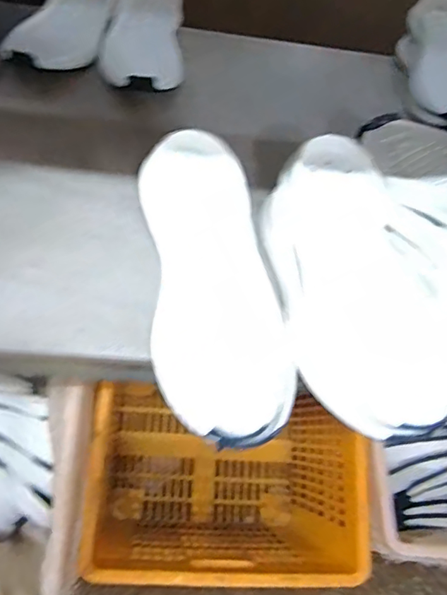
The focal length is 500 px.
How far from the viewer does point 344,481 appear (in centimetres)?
91.6

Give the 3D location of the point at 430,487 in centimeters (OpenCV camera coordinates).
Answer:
(42.2, 38.8, 103.0)

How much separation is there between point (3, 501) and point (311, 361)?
2.673ft

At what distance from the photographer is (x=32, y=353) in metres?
0.421

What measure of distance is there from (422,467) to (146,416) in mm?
618

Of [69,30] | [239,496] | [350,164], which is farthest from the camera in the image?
[239,496]

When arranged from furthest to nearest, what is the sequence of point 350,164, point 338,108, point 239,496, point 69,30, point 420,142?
point 239,496, point 338,108, point 69,30, point 420,142, point 350,164

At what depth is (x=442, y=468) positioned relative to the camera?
1.035m

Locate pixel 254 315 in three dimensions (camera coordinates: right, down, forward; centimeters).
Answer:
(2.7, 1.6, 44.8)

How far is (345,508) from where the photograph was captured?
0.909 meters

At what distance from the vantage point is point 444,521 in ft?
3.325

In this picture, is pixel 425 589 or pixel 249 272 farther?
pixel 425 589

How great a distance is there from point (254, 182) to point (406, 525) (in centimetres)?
79.4

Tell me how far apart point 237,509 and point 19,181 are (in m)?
0.947

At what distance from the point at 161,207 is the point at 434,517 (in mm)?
903

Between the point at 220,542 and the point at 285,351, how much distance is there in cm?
69.3

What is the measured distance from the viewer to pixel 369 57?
0.839 m

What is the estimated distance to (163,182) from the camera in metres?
0.462

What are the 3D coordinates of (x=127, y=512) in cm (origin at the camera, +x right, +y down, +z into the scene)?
(-22.2, 49.4, 114.7)

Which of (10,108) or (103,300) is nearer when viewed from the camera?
(103,300)

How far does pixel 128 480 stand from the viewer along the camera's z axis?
1173 millimetres

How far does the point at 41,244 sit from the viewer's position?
484 mm

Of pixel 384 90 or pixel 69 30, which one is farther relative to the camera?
pixel 384 90
